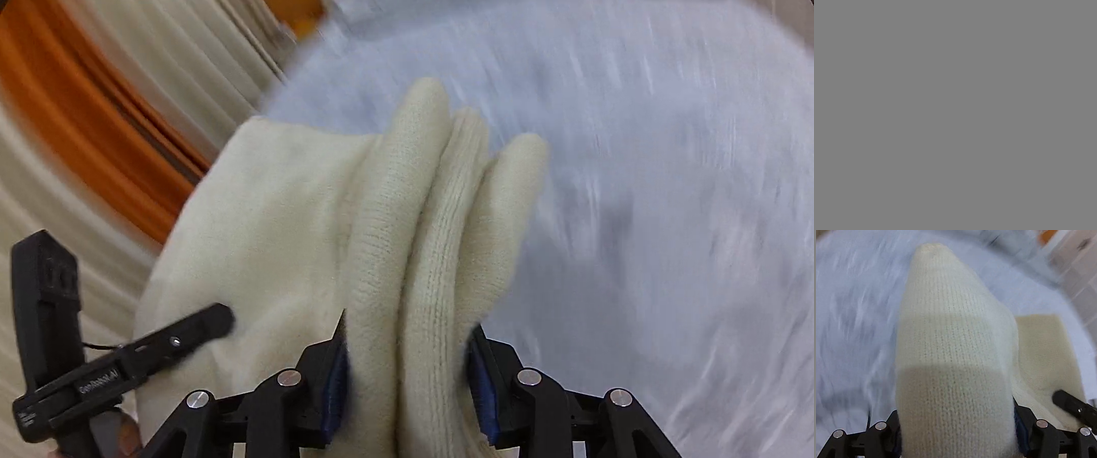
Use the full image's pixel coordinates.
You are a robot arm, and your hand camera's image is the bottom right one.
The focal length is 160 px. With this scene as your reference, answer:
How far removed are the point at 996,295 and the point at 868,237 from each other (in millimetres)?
507

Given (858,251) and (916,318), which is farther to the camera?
(858,251)

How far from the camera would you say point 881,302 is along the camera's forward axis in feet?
0.919

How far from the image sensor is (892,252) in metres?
0.396

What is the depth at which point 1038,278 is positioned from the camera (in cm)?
99.2

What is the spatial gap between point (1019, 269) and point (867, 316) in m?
0.917

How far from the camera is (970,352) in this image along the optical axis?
0.086 metres

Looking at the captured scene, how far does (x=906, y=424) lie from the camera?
0.233ft

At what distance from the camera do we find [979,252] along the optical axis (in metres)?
0.696

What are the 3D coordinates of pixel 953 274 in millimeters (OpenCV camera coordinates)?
(-3, -57, 121)

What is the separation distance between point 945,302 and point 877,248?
46.4 cm

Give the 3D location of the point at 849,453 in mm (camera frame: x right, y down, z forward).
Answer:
(-54, 54, 51)

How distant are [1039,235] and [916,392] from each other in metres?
2.315

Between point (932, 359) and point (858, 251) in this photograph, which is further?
point (858, 251)

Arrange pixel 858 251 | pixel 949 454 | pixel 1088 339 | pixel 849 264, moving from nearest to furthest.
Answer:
pixel 949 454, pixel 849 264, pixel 858 251, pixel 1088 339

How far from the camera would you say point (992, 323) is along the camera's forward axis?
10.8 centimetres

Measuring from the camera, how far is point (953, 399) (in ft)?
0.236
